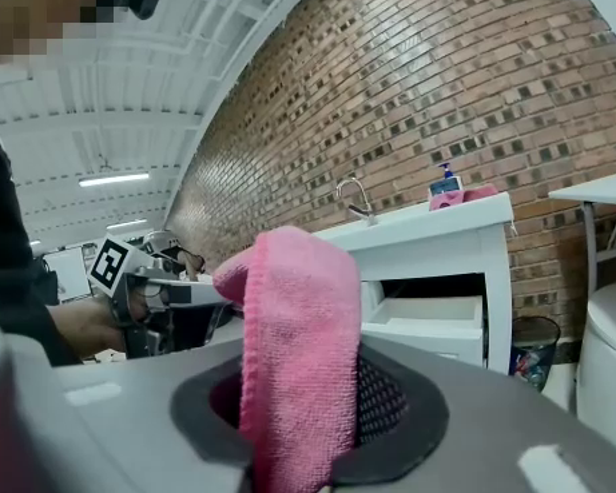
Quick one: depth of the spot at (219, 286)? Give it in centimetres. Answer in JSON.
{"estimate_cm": 10.3}

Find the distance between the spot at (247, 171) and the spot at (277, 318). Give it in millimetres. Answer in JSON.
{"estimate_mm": 1840}

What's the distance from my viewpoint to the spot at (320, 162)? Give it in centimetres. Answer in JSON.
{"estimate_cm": 112.9}

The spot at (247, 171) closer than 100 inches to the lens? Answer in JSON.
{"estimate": true}

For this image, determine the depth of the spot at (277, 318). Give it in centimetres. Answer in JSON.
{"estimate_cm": 8.0}

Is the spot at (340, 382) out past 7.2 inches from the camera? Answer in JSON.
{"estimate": false}

